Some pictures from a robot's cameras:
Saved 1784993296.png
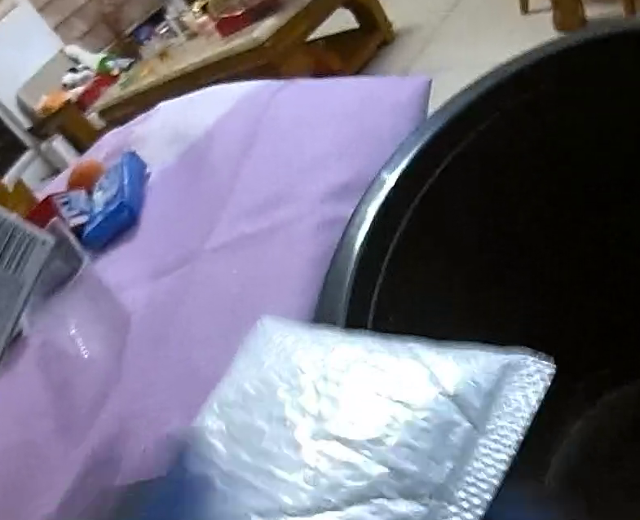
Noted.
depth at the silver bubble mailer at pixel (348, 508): 7.3 cm
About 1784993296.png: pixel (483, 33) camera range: 184.4 cm
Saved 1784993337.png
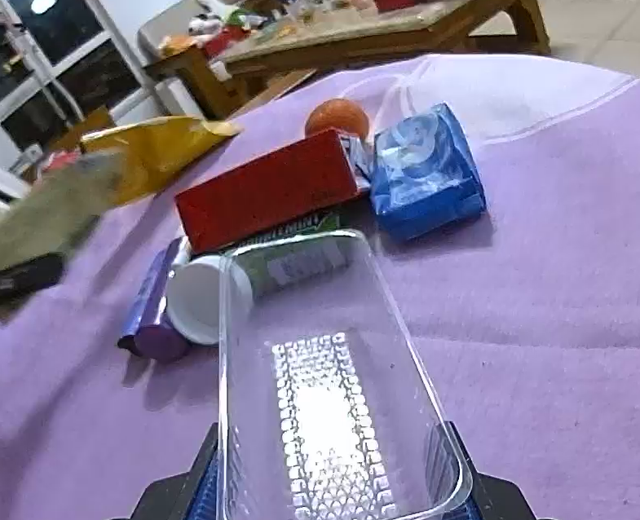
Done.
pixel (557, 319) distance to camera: 15.7 cm
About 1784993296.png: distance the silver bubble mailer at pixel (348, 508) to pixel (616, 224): 21.4 cm
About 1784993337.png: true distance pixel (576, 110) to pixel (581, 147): 3.4 cm
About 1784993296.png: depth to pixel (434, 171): 20.3 cm
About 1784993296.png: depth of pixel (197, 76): 187.0 cm
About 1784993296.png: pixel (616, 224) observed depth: 22.1 cm
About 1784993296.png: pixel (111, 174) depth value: 36.9 cm
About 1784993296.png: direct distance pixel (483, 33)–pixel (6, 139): 327.0 cm
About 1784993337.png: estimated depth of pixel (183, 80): 298.8 cm
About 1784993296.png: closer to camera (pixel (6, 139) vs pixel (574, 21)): pixel (574, 21)
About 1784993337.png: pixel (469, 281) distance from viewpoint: 19.0 cm
